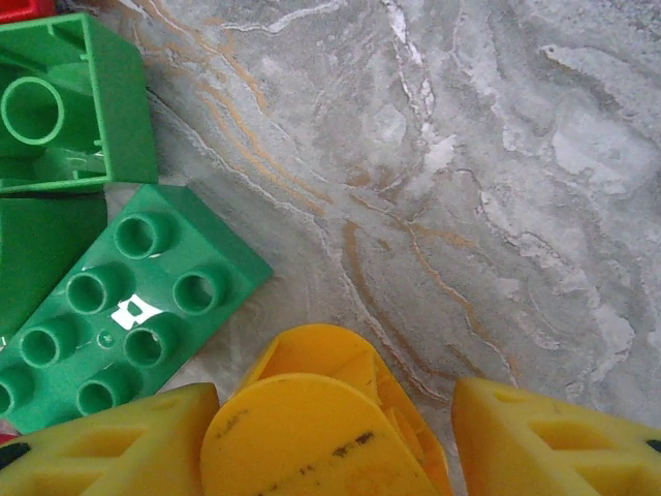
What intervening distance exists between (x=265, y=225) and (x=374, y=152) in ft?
0.105

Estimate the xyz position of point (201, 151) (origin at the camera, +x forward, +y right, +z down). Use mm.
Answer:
(100, -32, -24)

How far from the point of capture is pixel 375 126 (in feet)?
0.315

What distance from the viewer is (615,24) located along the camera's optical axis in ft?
0.295

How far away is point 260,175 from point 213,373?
0.053 metres

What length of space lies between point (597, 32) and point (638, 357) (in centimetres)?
7.7

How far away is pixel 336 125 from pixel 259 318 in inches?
2.04

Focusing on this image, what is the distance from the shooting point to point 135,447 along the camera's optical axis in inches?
2.49

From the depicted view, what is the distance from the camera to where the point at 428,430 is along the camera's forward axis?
0.099 m

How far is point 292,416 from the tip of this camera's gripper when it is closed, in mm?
21

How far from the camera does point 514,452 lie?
6.4 cm

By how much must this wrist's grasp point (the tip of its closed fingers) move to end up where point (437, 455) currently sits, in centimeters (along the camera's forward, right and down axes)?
(0.6, 2.5, 1.6)

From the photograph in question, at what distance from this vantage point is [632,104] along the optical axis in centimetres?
9.2

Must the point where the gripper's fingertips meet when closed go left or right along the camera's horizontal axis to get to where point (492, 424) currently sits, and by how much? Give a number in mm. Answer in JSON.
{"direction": "right", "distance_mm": 28}

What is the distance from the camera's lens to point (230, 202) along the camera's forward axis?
10.1 cm

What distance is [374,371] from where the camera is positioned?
96 mm

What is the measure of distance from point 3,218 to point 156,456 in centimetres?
5.1

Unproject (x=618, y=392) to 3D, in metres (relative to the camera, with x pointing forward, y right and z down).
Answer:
(0.099, 0.071, 0.036)

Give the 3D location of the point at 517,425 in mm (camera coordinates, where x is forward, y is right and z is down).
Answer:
(68, 31, 30)

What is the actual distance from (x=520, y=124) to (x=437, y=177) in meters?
0.022

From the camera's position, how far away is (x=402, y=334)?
0.101 metres
